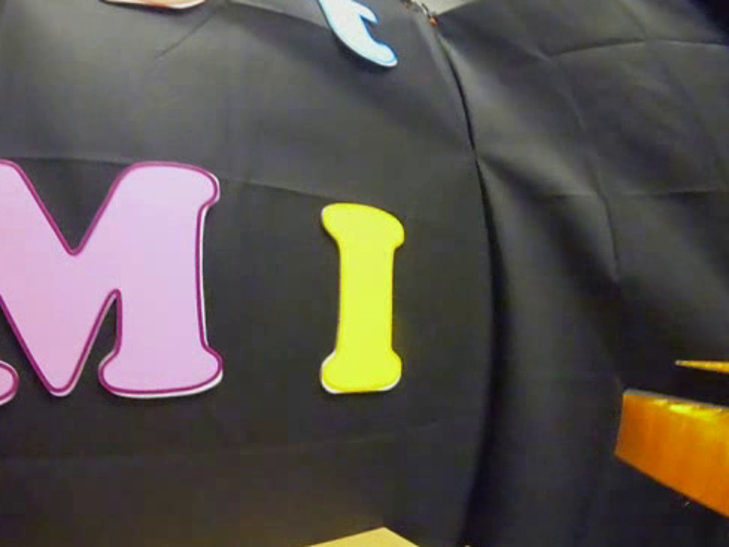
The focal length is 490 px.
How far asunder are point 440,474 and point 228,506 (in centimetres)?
45.8

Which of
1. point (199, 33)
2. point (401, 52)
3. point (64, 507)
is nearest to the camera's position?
point (64, 507)

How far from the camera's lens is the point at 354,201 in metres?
0.76

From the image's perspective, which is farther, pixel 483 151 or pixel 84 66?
pixel 483 151

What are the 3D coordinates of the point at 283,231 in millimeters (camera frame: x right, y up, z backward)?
(-108, 65, -663)

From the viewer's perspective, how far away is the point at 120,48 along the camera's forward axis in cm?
53.8

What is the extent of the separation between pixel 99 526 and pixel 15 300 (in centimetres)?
33.8

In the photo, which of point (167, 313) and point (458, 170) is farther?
point (458, 170)

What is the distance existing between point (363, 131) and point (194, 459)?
640 millimetres

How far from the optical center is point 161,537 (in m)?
0.49

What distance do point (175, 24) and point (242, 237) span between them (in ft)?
1.29

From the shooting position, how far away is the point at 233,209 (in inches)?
24.21

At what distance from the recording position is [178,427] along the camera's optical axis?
525 millimetres

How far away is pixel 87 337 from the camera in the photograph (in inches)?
17.84

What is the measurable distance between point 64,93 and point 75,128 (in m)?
0.06

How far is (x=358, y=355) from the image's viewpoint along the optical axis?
2.399 feet

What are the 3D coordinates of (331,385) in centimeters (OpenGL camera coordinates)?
(-4.5, -18.3, -69.3)

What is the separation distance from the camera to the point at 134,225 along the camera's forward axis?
0.51 m

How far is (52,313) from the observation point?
1.414ft

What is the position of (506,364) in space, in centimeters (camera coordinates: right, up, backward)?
(30.4, -18.6, -95.7)

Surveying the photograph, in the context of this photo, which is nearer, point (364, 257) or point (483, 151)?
point (364, 257)

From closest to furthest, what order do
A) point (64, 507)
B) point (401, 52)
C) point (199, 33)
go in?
1. point (64, 507)
2. point (199, 33)
3. point (401, 52)

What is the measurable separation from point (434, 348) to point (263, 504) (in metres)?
0.42
